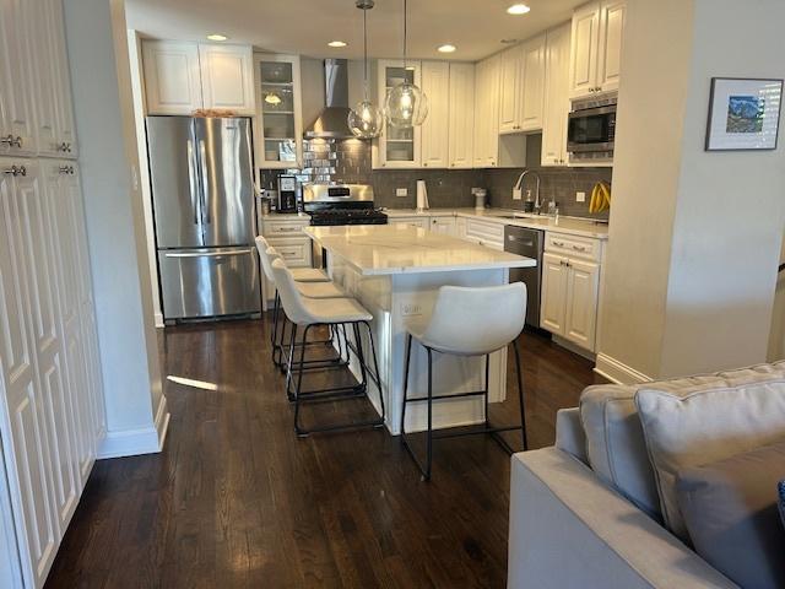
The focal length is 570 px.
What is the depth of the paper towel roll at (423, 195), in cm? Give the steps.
Endpoints: (420, 180), (423, 210)
Real size: about 34.5 cm
Apparent size = sqrt((423 - 420)^2 + (210 - 180)^2) = 30 px
Depth = focal length * real size / apparent size = 570 * 34.5 / 30 = 655.5 cm
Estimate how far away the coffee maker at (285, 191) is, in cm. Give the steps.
Endpoints: (286, 174), (287, 213)
Real size: about 40.1 cm
Apparent size = sqrt((287 - 286)^2 + (213 - 174)^2) = 39 px
Depth = focal length * real size / apparent size = 570 * 40.1 / 39 = 586.1 cm
